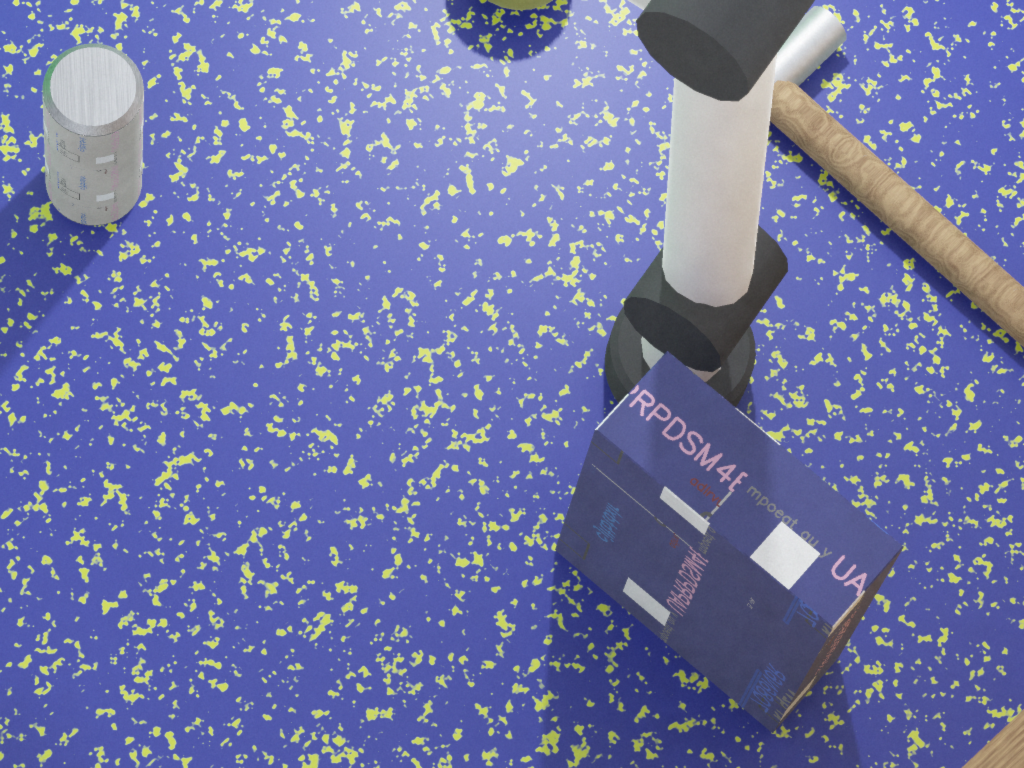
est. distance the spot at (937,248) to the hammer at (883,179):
0.05 metres
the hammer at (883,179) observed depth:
2.35 metres
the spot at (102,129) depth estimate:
2.20 metres
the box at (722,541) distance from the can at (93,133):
0.40 metres
